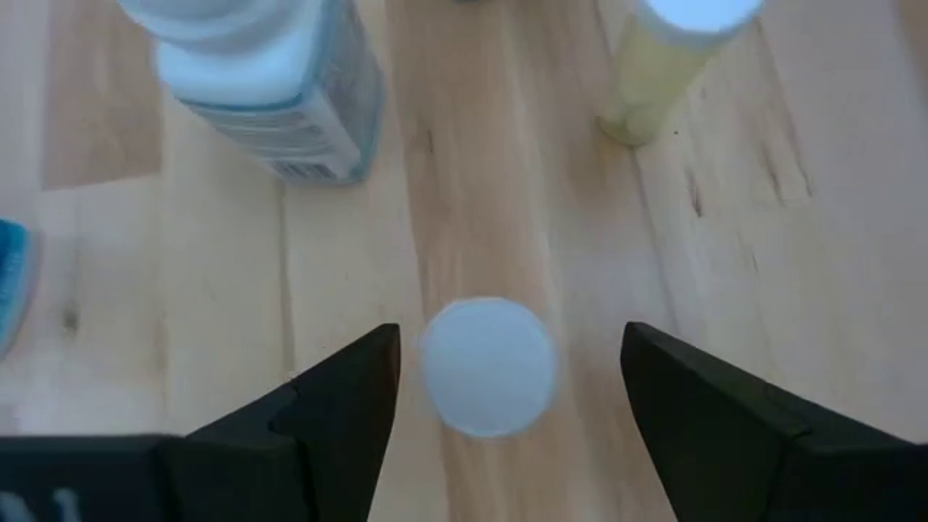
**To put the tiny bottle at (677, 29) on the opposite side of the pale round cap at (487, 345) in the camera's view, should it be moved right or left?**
Left.

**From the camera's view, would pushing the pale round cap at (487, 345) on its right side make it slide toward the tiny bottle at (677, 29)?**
No.

